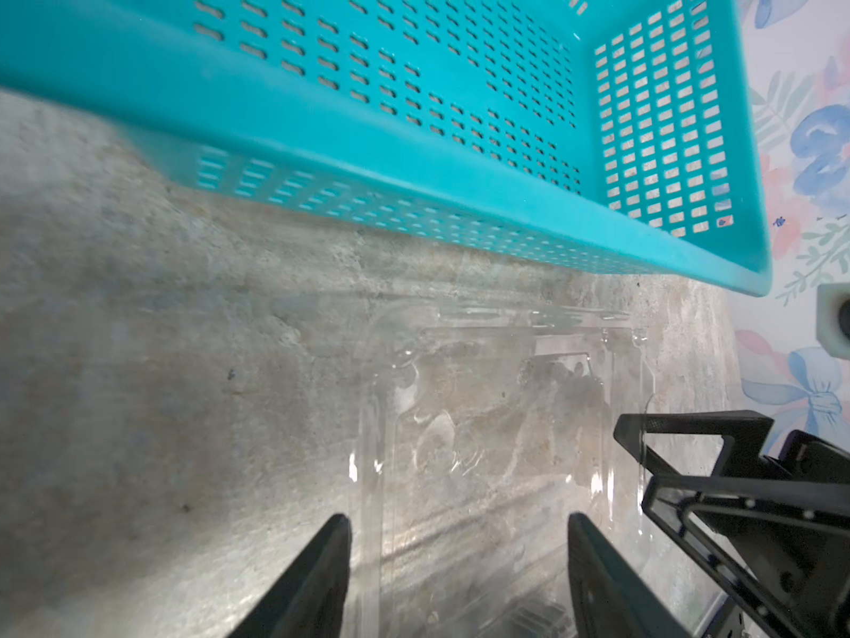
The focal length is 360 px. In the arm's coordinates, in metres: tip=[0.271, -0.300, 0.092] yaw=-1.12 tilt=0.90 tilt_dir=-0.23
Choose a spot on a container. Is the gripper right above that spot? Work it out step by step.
Container: at (498, 393)
Where the gripper would land: (350, 477)
Offset right in the picture ≈ 0.089 m
Offset up in the picture ≈ 0.034 m
Picture right, in the arm's axes = (cos(yaw), sin(yaw)) = (cos(-1.12), sin(-1.12)) = (0.436, -0.900)
Picture up, in the arm's axes = (-sin(yaw), cos(yaw)) = (0.900, 0.436)
Move = offset right · picture right + offset up · picture up = 0.089 · (0.436, -0.900) + 0.034 · (0.900, 0.436) = (0.069, -0.065) m
Target = tip + move = (0.271, -0.300) + (0.069, -0.065) = (0.340, -0.365) m
Distance to move = √(0.069² + (-0.065)²) = 0.095 m
Lined up (within 0.02 m)? 0.095 ≥ 0.02, so no
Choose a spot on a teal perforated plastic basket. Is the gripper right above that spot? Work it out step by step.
Teal perforated plastic basket: at (534, 129)
Where the gripper would land: (350, 477)
Offset right in the picture ≈ 0.120 m
Offset up in the picture ≈ 0.210 m
Picture right, in the arm's axes = (cos(yaw), sin(yaw)) = (cos(-1.12), sin(-1.12)) = (0.436, -0.900)
Picture up, in the arm's axes = (-sin(yaw), cos(yaw)) = (0.900, 0.436)
Move = offset right · picture right + offset up · picture up = 0.120 · (0.436, -0.900) + 0.210 · (0.900, 0.436) = (0.241, -0.016) m
Target = tip + move = (0.271, -0.300) + (0.241, -0.016) = (0.512, -0.316) m
Distance to move = √(0.241² + (-0.016)²) = 0.242 m
Lined up (within 0.02 m)? 0.242 ≥ 0.02, so no
